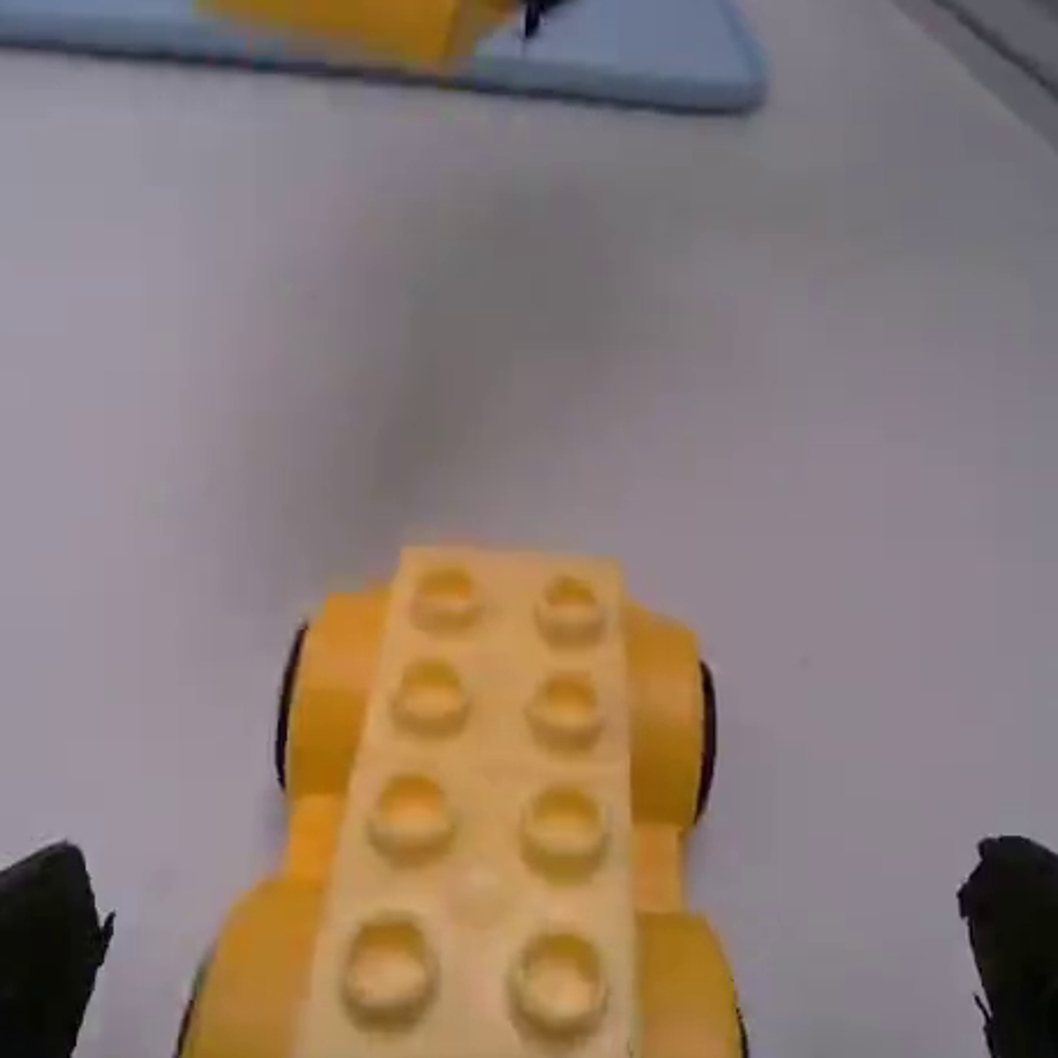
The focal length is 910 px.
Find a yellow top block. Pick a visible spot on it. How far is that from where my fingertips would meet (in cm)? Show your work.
Where the fingertips would meet: at (536, 892), depth ≈ 9.5 cm
Yellow top block: at (473, 961), depth ≈ 8.7 cm
Forward = object depth - fingertip depth = 8.7 - 9.5 = -0.8 cm
Right of the fingertips ≈ -0.6 cm
Down from the fingertips ≈ 0.4 cm
Total distance = √(forward² + right² + down²) = √((-0.8)² + (-0.6)² + 0.4²) = 1.1 cm
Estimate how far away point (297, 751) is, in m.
0.120
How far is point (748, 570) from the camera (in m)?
0.187
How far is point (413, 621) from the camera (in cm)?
11.9
